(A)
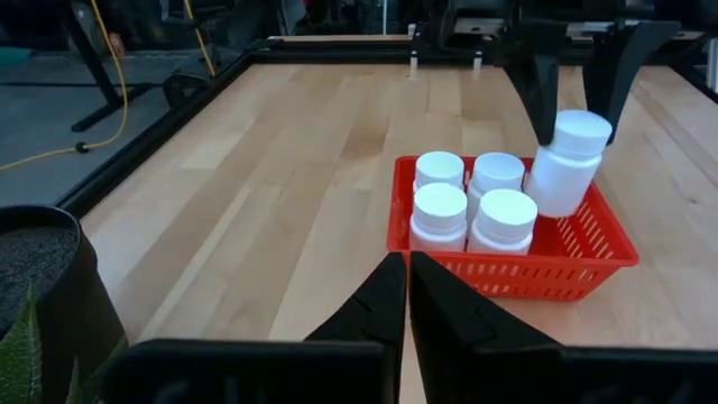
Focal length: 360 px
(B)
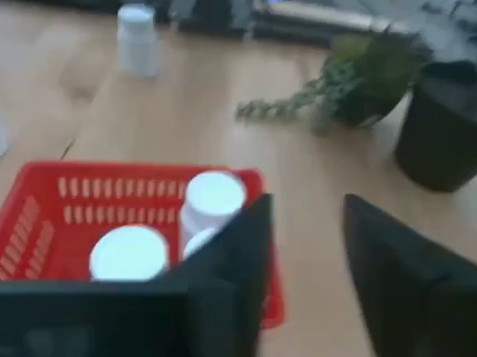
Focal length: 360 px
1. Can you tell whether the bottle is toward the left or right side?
left
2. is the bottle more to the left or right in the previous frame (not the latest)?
right
